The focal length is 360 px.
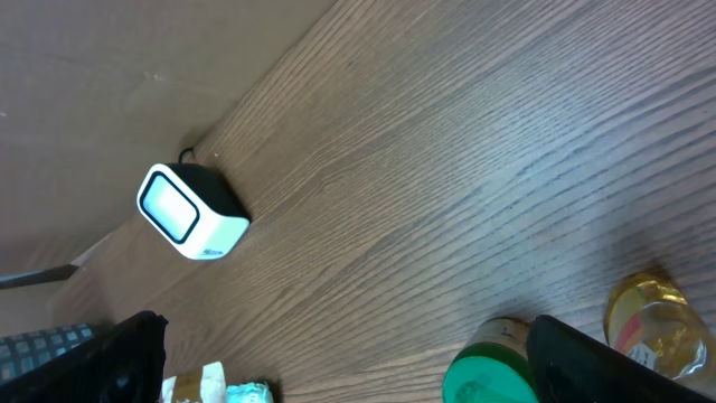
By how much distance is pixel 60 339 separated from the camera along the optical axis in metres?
0.635

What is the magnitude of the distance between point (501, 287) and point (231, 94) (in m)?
0.391

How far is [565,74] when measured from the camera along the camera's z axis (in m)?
0.281

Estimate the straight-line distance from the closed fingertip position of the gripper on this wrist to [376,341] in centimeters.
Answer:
31.5

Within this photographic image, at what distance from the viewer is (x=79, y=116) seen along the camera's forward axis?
40.5 cm

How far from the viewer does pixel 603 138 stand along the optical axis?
0.270 meters

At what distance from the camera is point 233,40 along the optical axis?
1.267 ft

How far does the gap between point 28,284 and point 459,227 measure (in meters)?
1.070

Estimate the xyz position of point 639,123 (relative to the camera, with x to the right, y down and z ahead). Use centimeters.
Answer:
(20.4, -5.5, 25.8)

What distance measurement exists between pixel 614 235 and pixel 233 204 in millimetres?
414

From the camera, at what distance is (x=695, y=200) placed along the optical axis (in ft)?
0.798

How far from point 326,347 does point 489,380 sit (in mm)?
226

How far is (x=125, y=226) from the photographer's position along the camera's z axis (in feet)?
2.218

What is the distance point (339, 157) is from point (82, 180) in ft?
1.323

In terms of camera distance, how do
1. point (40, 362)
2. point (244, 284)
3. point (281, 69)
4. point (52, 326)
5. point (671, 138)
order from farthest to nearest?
point (52, 326) → point (40, 362) → point (244, 284) → point (281, 69) → point (671, 138)

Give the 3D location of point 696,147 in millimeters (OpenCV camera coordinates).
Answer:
(230, -35, 242)

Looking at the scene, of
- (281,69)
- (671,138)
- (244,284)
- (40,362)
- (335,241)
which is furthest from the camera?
(40,362)

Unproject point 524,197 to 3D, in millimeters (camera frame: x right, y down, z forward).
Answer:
(141, -2, 302)

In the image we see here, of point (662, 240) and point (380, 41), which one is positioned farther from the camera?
point (380, 41)

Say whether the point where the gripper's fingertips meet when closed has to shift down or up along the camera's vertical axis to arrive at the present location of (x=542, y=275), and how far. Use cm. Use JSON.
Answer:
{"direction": "down", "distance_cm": 2.7}

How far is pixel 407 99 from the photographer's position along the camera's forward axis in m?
0.355

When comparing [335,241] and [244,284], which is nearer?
[335,241]

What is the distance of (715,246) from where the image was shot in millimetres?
239

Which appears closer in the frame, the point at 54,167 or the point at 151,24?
the point at 151,24

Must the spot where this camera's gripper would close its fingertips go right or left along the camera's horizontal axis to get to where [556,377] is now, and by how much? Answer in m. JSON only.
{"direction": "right", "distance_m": 0.047}

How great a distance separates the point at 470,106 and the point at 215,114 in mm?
346

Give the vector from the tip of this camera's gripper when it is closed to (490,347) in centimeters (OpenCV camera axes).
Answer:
(9.6, 6.9, 16.0)
